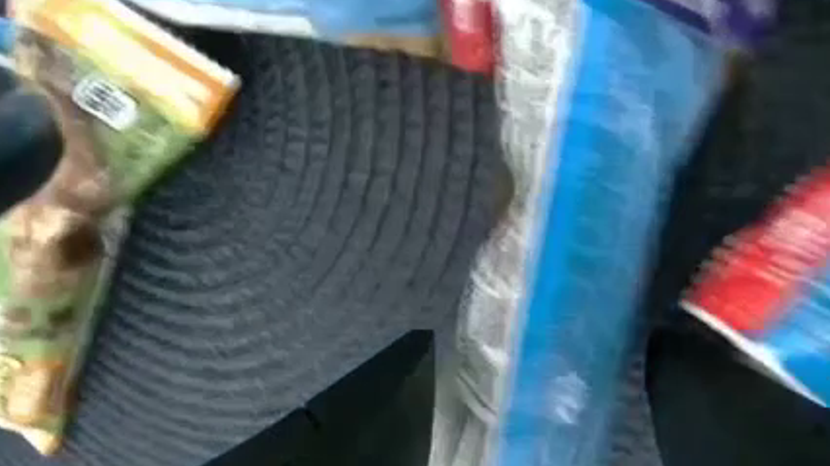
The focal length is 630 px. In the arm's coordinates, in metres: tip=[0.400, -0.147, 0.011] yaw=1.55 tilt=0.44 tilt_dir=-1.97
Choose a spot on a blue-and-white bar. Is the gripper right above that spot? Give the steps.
Blue-and-white bar: at (562, 264)
Going straight down, the gripper lands at: (546, 360)
Offset right in the picture ~ 0.005 m
Offset up in the picture ~ 0.019 m
Picture right, in the arm's axes = (cos(yaw), sin(yaw)) = (cos(1.55), sin(1.55)) = (0.021, 1.000)
Picture up, in the arm's axes = (-sin(yaw), cos(yaw)) = (-1.000, 0.021)
Move = offset right * picture right + offset up * picture up = 0.005 * (0.021, 1.000) + 0.019 * (-1.000, 0.021) = (-0.019, 0.005) m
Target = tip + move = (0.400, -0.147) + (-0.019, 0.005) = (0.381, -0.142) m
Length of the move = sqrt((-0.019)**2 + 0.005**2) = 0.01965 m
Lined up (within 0.02 m)? 0.01965 < 0.02, so yes
